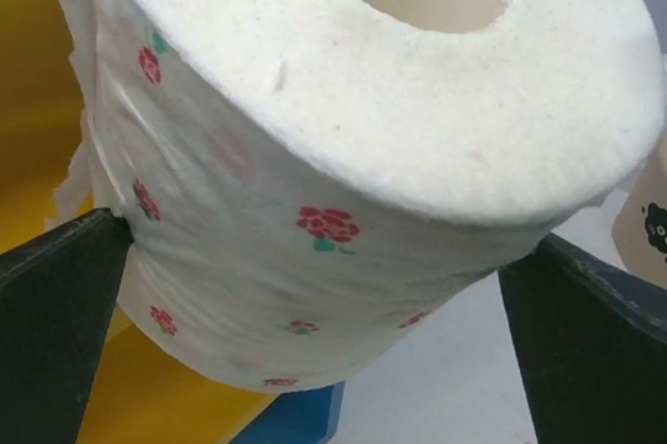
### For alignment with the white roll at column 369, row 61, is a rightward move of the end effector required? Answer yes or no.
Yes.

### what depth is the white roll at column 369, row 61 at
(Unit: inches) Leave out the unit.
3.7

